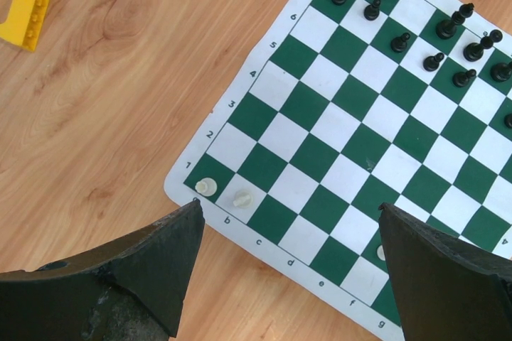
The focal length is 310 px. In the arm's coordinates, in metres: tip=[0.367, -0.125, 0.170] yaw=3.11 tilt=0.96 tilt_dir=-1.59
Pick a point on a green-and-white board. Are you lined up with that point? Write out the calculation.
Green-and-white board: pixel (340, 131)
Going straight down, the gripper lands at: (293, 202)
Error right in the picture ~ 0.046 m
Error up in the picture ~ 0.071 m
Picture right, in the arm's axes = (cos(yaw), sin(yaw)) = (cos(3.11), sin(3.11)) = (-1.000, 0.032)
Picture up, in the arm's axes = (-sin(yaw), cos(yaw)) = (-0.032, -1.000)
Move = error right * picture right + error up * picture up = 0.046 * (-1.000, 0.032) + 0.071 * (-0.032, -1.000) = (-0.048, -0.070) m
Goal = tip + move = (0.367, -0.125) + (-0.048, -0.070) = (0.319, -0.195) m
Distance to move = sqrt((-0.048)**2 + (-0.070)**2) = 0.085 m
Lined up (within 0.02 m)? 0.085 >= 0.02, so no
